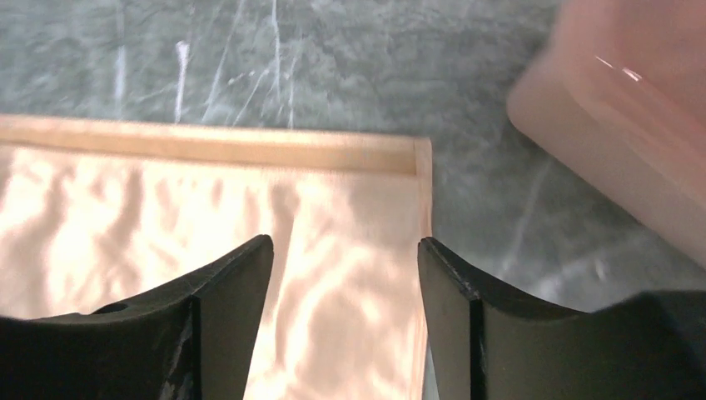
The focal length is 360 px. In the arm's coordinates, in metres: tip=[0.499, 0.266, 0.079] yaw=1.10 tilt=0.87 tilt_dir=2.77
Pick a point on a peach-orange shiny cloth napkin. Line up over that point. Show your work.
Peach-orange shiny cloth napkin: at (133, 199)
Spot straight below the gripper: (362, 230)
Error right in the picture ≈ -0.142 m
Error up in the picture ≈ 0.017 m
Picture right, in the arm's axes = (cos(yaw), sin(yaw)) = (cos(1.10), sin(1.10)) = (0.454, 0.891)
Picture up, in the arm's axes = (-sin(yaw), cos(yaw)) = (-0.891, 0.454)
Move = error right * picture right + error up * picture up = -0.142 * (0.454, 0.891) + 0.017 * (-0.891, 0.454) = (-0.080, -0.119) m
New position = tip + move = (0.499, 0.266) + (-0.080, -0.119) = (0.419, 0.147) m
Distance to move = sqrt((-0.080)^2 + (-0.119)^2) = 0.143 m
Lined up already (within 0.02 m)? 0.143 >= 0.02, so no
